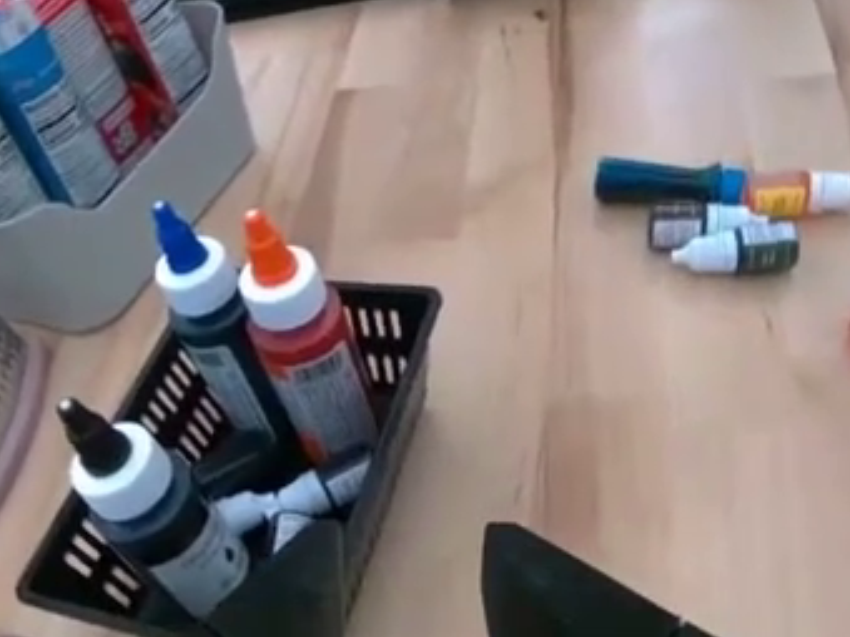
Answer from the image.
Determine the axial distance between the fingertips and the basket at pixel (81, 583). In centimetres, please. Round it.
16 centimetres.

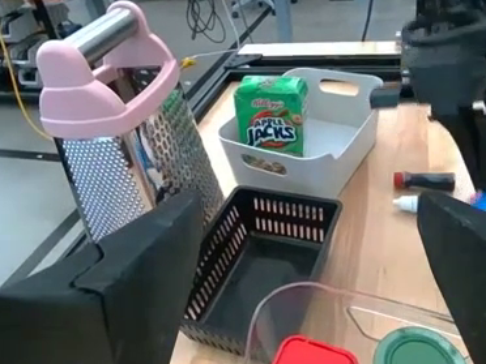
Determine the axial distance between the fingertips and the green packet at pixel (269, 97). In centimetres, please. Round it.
35 centimetres.

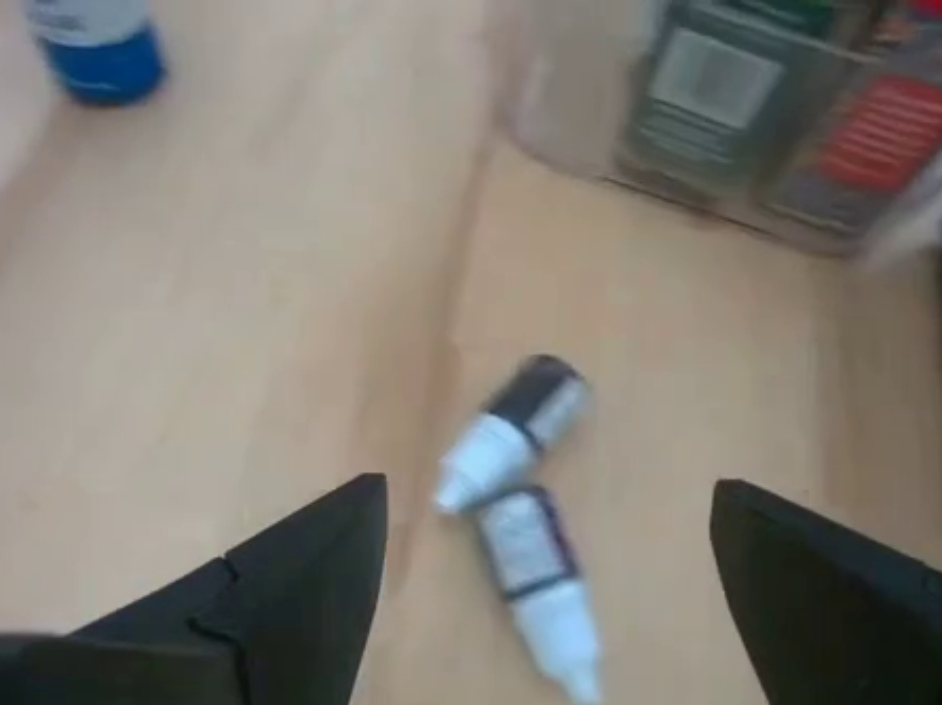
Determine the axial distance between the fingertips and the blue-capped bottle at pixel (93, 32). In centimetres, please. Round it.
13 centimetres.

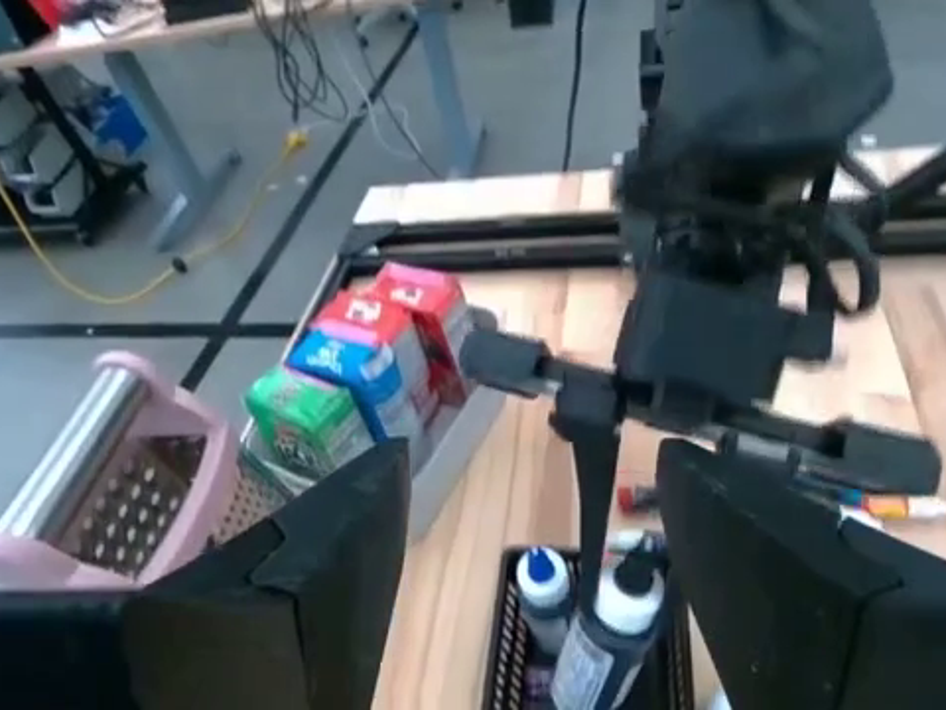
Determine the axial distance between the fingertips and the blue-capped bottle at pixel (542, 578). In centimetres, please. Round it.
19 centimetres.

